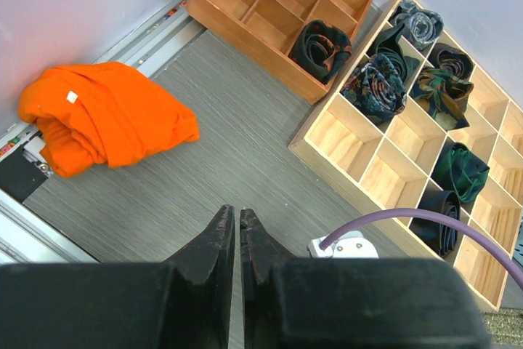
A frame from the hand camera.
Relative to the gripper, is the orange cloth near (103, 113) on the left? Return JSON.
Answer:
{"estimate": true}
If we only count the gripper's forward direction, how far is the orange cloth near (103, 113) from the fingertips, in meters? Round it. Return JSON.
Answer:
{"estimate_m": 0.20}
